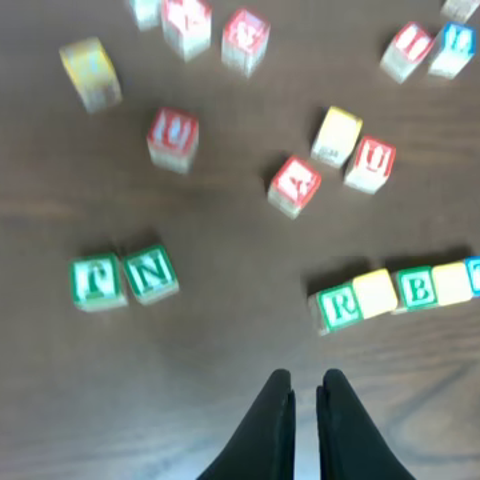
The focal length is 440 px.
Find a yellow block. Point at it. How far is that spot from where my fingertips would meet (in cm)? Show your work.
Where the fingertips would meet: pixel (298, 393), depth ≈ 9.5 cm
Yellow block: pixel (372, 286), depth ≈ 33.0 cm
Forward = object depth − fingertip depth = 33.0 − 9.5 = 23.5 cm
Right of the fingertips ≈ 5.4 cm
Down from the fingertips ≈ 0.1 cm
Distance = √(forward² + right² + down²) = √(23.5² + 5.4² + 0.1²) = 24.1 cm
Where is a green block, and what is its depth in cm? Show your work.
Pixel: (150, 272)
Edges: (131, 283), (171, 266)
Size in the image = √((171 − 131)² + (283 − 266)²) = 43 px
Actual size ≈ 2.9 cm
Distance = focal length × actual size / size in the image = 440 × 2.9 / 43 = 29.7 cm
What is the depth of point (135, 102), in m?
0.356
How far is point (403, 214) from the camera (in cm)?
38.4
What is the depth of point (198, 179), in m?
0.352
